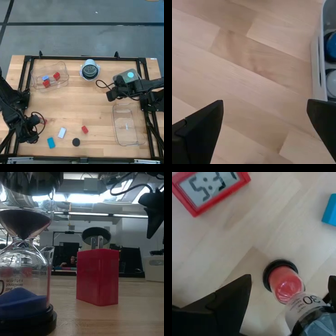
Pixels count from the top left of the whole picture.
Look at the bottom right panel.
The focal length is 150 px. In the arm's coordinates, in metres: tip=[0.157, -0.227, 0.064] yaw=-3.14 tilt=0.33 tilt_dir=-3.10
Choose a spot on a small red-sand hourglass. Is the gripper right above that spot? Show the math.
Small red-sand hourglass: pixel (285, 285)
Spot straight below the gripper: (263, 252)
Offset right in the image ≈ 0.013 m
Offset up in the image ≈ -0.027 m
Image right, in the arm's axes = (cos(yaw), sin(yaw)) = (cos(-3.14), sin(-3.14)) = (-1.000, -0.002)
Image up, in the arm's axes = (-sin(yaw), cos(yaw)) = (0.002, -1.000)
Move = offset right * image right + offset up * image up = 0.013 * (-1.000, -0.002) + (-0.027) * (0.002, -1.000) = (-0.013, 0.027) m
Target = tip + move = (0.157, -0.227) + (-0.013, 0.027) = (0.144, -0.200) m
Distance to move = sqrt((-0.013)^2 + 0.027^2) = 0.030 m
Lined up (within 0.02 m)? 0.030 >= 0.02, so no
